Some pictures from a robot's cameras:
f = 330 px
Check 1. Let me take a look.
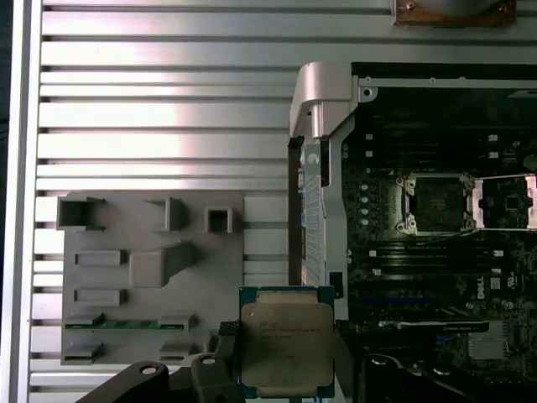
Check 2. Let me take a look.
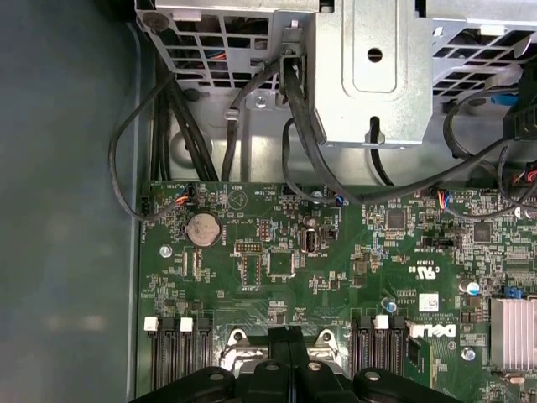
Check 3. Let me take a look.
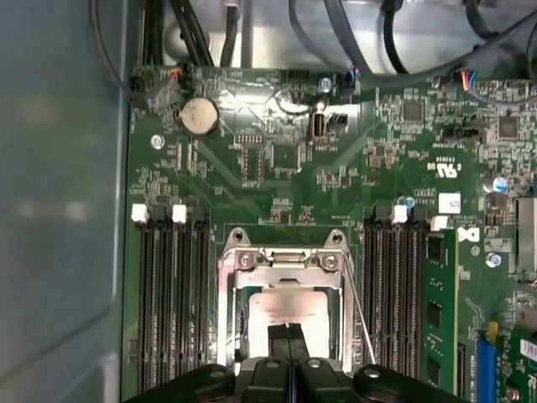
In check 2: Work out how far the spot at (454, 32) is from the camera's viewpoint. The spot at (454, 32) sits 5.8 inches from the camera.
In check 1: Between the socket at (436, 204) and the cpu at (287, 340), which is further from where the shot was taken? From the camera's viewpoint, the farther of the cpu at (287, 340) and the socket at (436, 204) is the socket.
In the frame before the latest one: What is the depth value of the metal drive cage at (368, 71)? The z-distance from the camera to the metal drive cage at (368, 71) is 5.2 inches.
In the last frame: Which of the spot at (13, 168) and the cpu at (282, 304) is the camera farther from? Of the two, the spot at (13, 168) and the cpu at (282, 304), the farther is the cpu at (282, 304).
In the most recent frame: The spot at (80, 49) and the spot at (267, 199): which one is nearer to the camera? Looking at the spot at (80, 49) and the spot at (267, 199), what sits nearer the lens is the spot at (80, 49).
